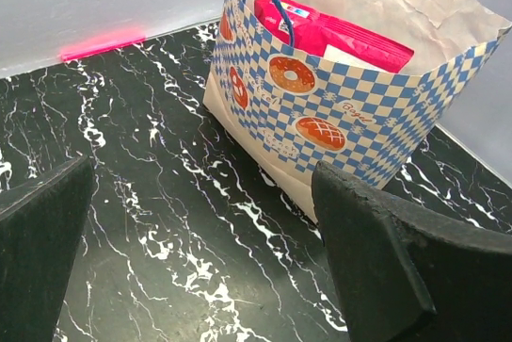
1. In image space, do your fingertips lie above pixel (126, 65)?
No.
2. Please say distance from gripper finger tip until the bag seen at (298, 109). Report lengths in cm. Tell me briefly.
The fingertips are 24.3 centimeters from the bag seen at (298, 109).
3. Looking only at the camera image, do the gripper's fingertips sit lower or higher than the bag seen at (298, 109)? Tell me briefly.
In the camera image, the gripper's fingertips appear lower than the bag seen at (298, 109).
